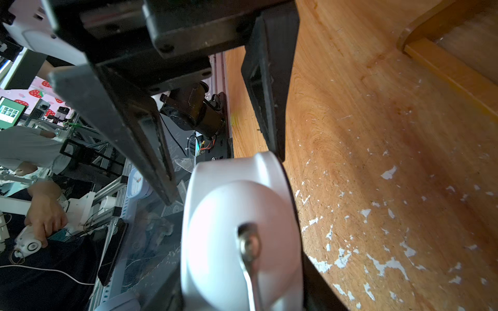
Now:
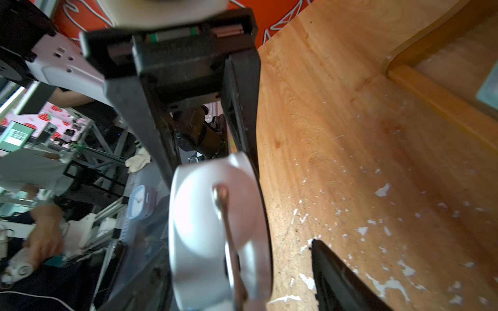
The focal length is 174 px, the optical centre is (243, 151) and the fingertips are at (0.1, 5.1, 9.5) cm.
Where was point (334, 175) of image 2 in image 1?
[339, 157]
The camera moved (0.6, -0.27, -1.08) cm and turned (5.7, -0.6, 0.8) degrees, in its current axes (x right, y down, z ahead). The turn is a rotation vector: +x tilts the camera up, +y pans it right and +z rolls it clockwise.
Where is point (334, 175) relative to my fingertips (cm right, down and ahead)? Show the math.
In image 1: (339, 157)
Lens distortion: small
Corrected for the turn = (339, 157) rotated by (-5.7, 0.6, -0.8) degrees = (342, 173)
Shift in x = 342 - 334 = 8 px, too small to triangulate
Depth ≈ 26.0 cm
Right of the camera ≈ 13.5 cm
Down from the camera ≈ 3.3 cm
From the fingertips = (right, down, depth) - fingertips = (13.5, 3.3, 26.0) - (0.1, 5.1, 9.5) = (13.4, -1.8, 16.5) cm
Between the fingers? no
